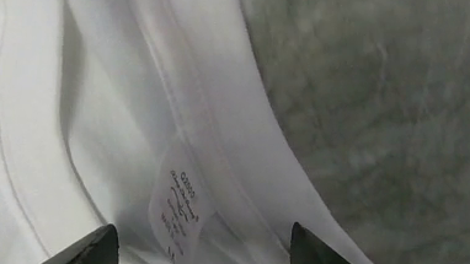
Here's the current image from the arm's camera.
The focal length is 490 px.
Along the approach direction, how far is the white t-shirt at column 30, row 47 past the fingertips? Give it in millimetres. Roughly 32 mm
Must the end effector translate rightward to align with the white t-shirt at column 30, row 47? No
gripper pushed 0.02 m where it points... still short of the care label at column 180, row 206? No
